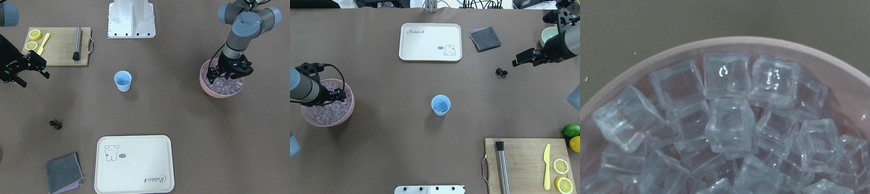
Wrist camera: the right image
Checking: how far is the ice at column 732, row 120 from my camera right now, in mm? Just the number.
141
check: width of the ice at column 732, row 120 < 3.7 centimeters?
yep
